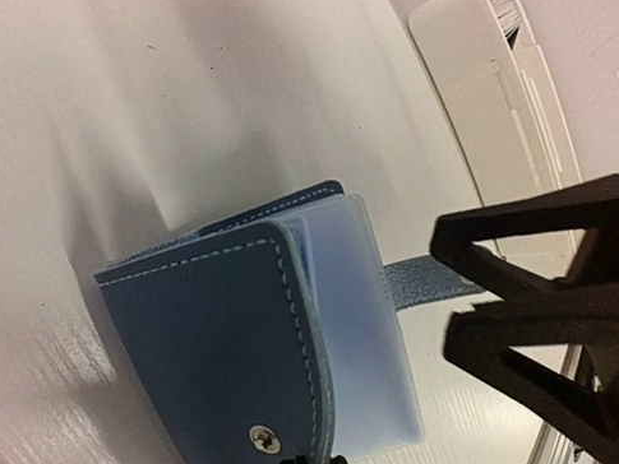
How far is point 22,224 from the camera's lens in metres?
0.10

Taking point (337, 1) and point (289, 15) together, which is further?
point (337, 1)

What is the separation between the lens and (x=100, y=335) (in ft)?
0.37

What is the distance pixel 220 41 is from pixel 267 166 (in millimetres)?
53

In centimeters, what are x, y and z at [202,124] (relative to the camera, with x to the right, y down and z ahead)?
(-3.7, -3.8, 14.6)

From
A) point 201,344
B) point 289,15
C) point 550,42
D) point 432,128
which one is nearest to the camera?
point 201,344

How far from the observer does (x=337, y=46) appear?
0.673 ft

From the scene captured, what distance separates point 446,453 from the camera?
0.24 meters

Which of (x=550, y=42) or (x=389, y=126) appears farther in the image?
(x=550, y=42)

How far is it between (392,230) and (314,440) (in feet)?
0.48

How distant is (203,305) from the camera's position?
9.3 centimetres

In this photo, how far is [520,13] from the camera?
0.28 m

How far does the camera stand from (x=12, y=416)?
90mm

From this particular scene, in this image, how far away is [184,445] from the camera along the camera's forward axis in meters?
0.11

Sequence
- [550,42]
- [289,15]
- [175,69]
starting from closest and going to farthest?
[175,69] < [289,15] < [550,42]

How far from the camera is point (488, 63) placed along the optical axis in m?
0.23

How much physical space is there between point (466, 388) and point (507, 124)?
0.17m

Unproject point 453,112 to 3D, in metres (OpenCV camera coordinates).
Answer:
(0.095, -0.079, 0.270)

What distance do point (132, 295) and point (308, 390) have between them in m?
0.05

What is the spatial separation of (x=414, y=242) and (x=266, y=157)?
4.07 inches

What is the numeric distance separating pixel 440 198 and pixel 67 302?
0.21 metres

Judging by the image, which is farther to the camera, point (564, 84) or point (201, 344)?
point (564, 84)

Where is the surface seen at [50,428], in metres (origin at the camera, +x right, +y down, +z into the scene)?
(-0.071, 0.053, 0.096)
